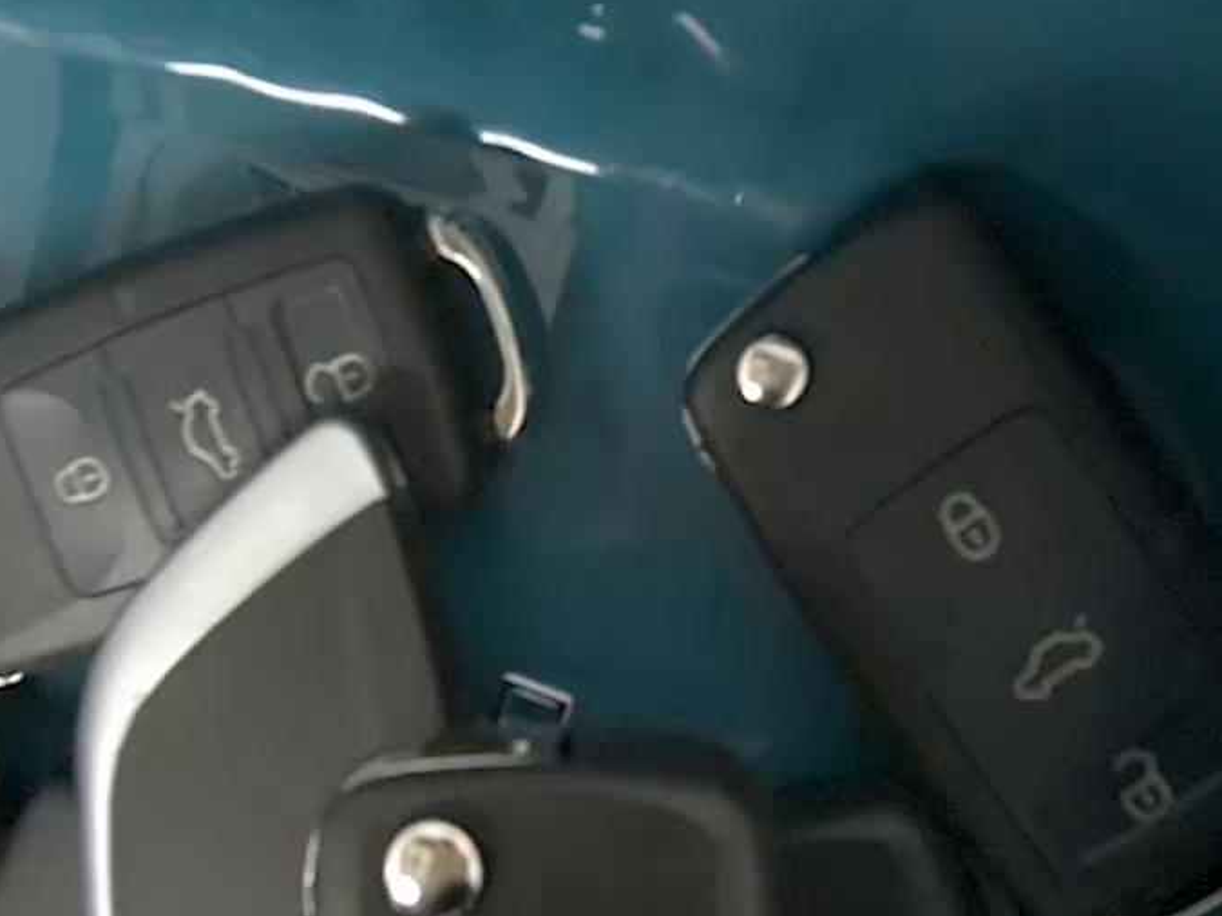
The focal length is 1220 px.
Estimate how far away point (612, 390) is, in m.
0.128
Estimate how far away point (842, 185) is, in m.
0.118
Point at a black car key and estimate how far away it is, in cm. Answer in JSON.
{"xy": [1003, 565], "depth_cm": 10.9}
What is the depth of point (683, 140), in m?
0.120
